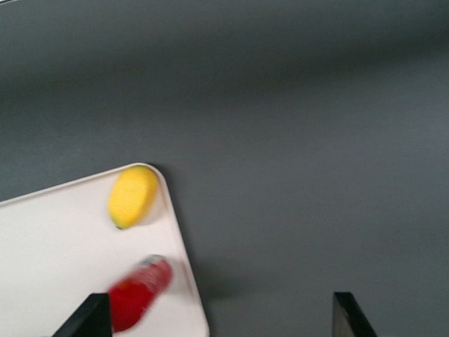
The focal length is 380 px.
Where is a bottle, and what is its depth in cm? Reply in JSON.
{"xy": [135, 292], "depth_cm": 38.6}
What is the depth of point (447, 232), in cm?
47.2
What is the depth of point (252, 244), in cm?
48.9
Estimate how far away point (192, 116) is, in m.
0.487
